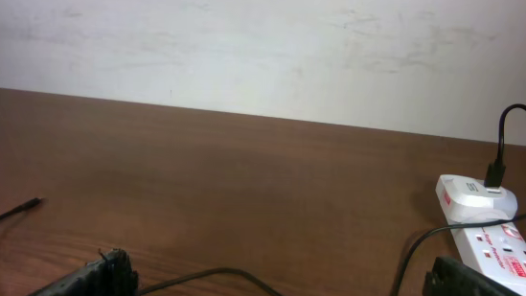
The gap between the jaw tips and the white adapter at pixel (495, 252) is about 11.7in.
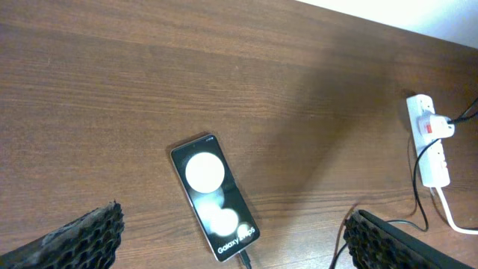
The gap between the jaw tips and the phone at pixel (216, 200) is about 10.0in.
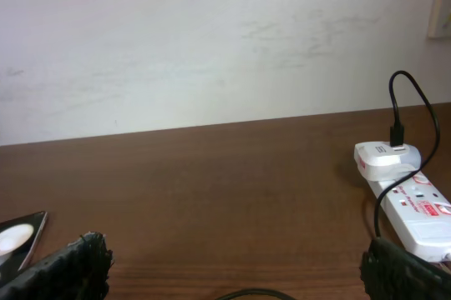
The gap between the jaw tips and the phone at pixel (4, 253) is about 15.6in.
